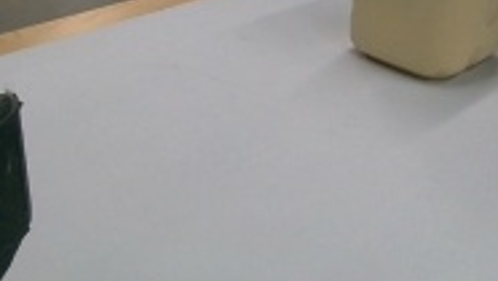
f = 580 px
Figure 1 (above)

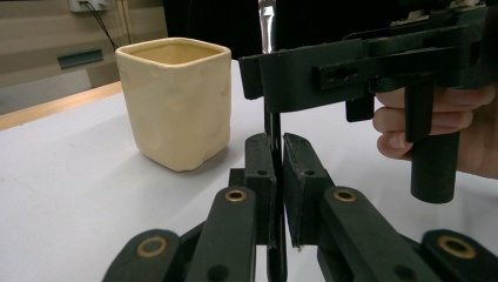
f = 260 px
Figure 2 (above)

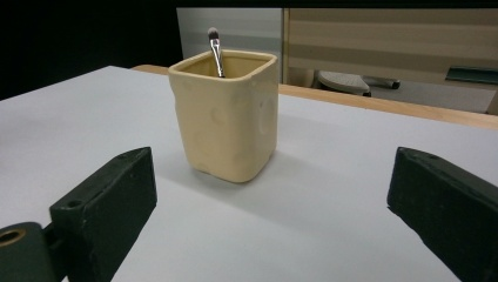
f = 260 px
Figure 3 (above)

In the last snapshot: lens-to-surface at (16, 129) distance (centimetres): 37.5
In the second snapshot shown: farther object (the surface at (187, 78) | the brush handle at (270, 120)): surface at (187, 78)
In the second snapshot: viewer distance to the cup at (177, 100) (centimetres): 20.3
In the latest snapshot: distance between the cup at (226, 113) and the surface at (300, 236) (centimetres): 11.3
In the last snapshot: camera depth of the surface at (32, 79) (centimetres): 112.6
